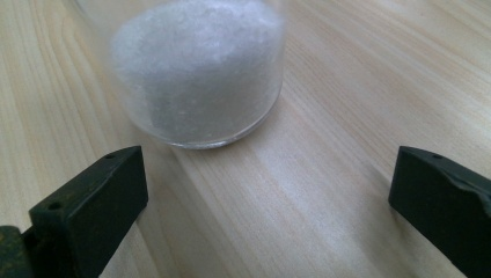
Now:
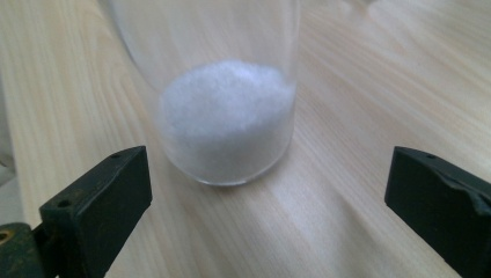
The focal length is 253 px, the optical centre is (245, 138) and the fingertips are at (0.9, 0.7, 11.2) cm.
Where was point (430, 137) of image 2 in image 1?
[437, 92]
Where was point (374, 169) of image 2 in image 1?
[375, 128]
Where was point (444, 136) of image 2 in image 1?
[452, 91]
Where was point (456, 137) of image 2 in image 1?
[465, 92]
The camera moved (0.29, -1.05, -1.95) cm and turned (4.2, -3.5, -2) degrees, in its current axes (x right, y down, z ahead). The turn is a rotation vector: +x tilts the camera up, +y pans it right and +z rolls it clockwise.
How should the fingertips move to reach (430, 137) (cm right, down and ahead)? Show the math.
In image 1: (437, 92)
Lens distortion: small
Without the rotation = (437, 92) rotated by (-4.2, 3.5, 2) degrees = (462, 116)
Shift in x = 462 - 430 = 32 px
Pixels from centre = 462 - 245 = 217 px
Depth = (focal length · move right - pixels from centre · move ahead) / shift = (253 · 0.29 - 217 · (-1.95)) / 32 = (73.37 - (-423.15)) / 32 = 496.52 / 32 = 15.5 cm
Right of the camera ≈ 11.5 cm
Down from the camera ≈ -0.1 cm
Offset = (right, down, depth) - fingertips = (11.5, -0.1, 15.5) - (0.9, 0.7, 11.2) = (10.6, -0.8, 4.3) cm
Would the fingertips close on that exact spot? no
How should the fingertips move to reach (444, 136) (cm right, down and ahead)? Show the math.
In image 1: (452, 91)
Lens distortion: small
Without the rotation = (452, 91) rotated by (-4.2, 3.5, 2) degrees = (478, 116)
Shift in x = 478 - 444 = 34 px
Pixels from centre = 478 - 245 = 233 px
Depth = (focal length · move right - pixels from centre · move ahead) / shift = (253 · 0.29 - 233 · (-1.95)) / 34 = (73.37 - (-454.35)) / 34 = 527.72 / 34 = 15.5 cm
Right of the camera ≈ 12.4 cm
Down from the camera ≈ -0.2 cm
Offset = (right, down, depth) - fingertips = (12.4, -0.2, 15.5) - (0.9, 0.7, 11.2) = (11.5, -0.9, 4.3) cm
Would the fingertips close on that exact spot? no
